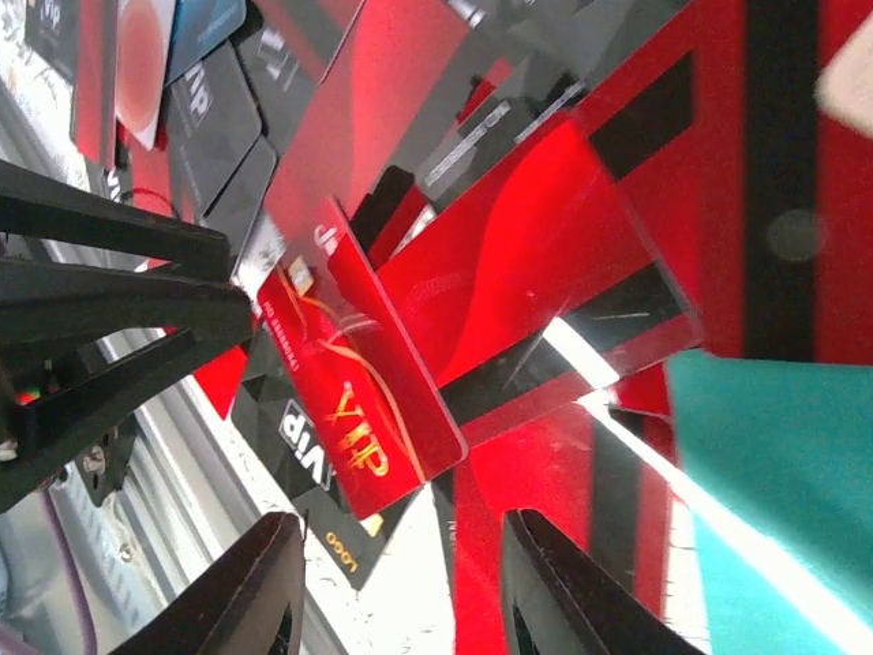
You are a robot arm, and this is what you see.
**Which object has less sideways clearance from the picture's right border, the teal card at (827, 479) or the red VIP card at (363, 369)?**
The teal card

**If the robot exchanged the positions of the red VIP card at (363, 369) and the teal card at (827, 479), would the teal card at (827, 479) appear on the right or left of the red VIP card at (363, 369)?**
Left

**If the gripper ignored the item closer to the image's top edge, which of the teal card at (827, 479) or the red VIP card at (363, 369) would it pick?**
The teal card

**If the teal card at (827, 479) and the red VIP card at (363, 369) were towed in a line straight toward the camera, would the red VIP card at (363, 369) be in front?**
No

